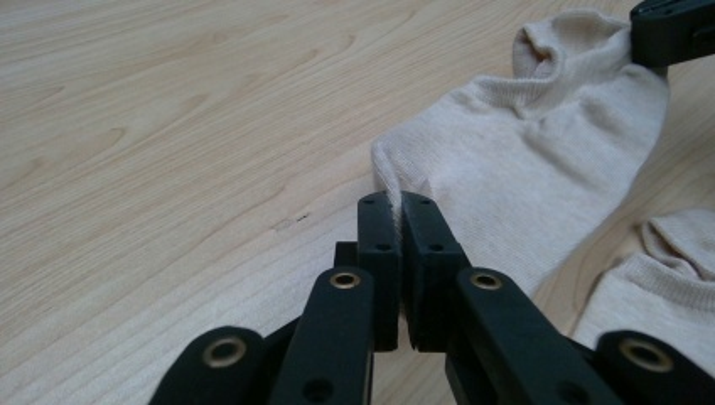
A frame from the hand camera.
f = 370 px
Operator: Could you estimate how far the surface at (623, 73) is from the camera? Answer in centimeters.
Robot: 16.2 cm.
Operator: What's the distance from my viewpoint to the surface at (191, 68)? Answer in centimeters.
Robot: 24.6 cm.
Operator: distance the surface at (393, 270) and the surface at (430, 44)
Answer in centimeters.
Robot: 23.5 cm.
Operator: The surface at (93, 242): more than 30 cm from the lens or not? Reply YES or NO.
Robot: NO.
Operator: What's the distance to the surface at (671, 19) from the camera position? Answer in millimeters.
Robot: 144 mm.
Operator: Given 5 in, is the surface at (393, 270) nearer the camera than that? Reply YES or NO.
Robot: YES.
